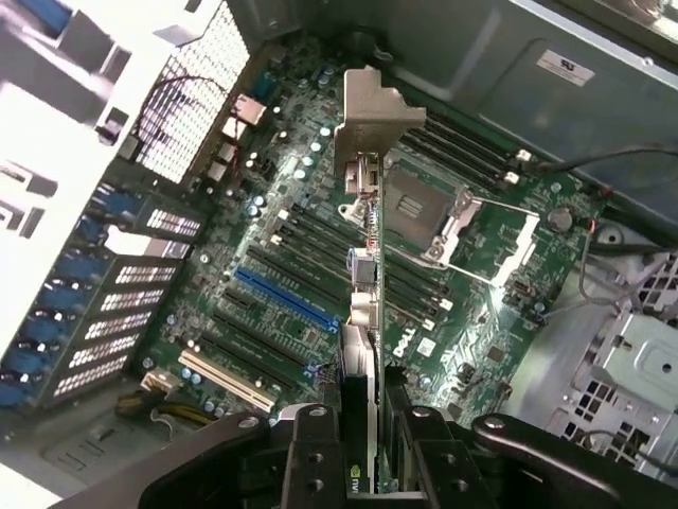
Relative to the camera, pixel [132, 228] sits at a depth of 0.25 m.
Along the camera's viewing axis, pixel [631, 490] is 0.08 m out.
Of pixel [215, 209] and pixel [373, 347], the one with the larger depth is pixel [215, 209].
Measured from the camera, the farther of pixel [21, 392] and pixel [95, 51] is pixel [95, 51].
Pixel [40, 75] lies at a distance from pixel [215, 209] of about 0.16 m.
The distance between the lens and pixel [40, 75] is 0.31 m.
